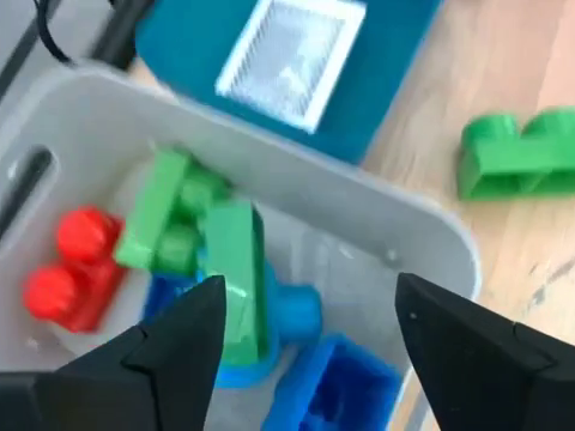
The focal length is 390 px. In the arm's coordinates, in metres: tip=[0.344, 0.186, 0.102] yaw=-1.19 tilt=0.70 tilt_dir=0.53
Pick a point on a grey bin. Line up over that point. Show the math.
Grey bin: pixel (412, 234)
Going straight down, the gripper lands at: (314, 312)
Error right in the picture ≈ 0.040 m
Error up in the picture ≈ 0.028 m
Picture right, in the arm's axes = (cos(yaw), sin(yaw)) = (cos(-1.19), sin(-1.19)) = (0.372, -0.928)
Picture up, in the arm's axes = (-sin(yaw), cos(yaw)) = (0.928, 0.372)
Move = error right · picture right + error up · picture up = 0.040 · (0.372, -0.928) + 0.028 · (0.928, 0.372) = (0.041, -0.027) m
New position = tip + move = (0.344, 0.186) + (0.041, -0.027) = (0.385, 0.159) m
Length of the move = √(0.041² + (-0.027)²) = 0.049 m
Lined up before moving (within 0.02 m)? 0.049 ≥ 0.02, so no
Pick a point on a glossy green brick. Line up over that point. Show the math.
Glossy green brick: pixel (240, 281)
Going straight down, the gripper lands at: (314, 312)
Error right in the picture ≈ -0.027 m
Error up in the picture ≈ 0.008 m
Picture right, in the arm's axes = (cos(yaw), sin(yaw)) = (cos(-1.19), sin(-1.19)) = (0.372, -0.928)
Picture up, in the arm's axes = (-sin(yaw), cos(yaw)) = (0.928, 0.372)
Move = error right · picture right + error up · picture up = -0.027 · (0.372, -0.928) + 0.008 · (0.928, 0.372) = (-0.003, 0.028) m
New position = tip + move = (0.344, 0.186) + (-0.003, 0.028) = (0.341, 0.214) m
Length of the move = √((-0.003)² + 0.028²) = 0.028 m
Lined up before moving (within 0.02 m)? 0.028 ≥ 0.02, so no
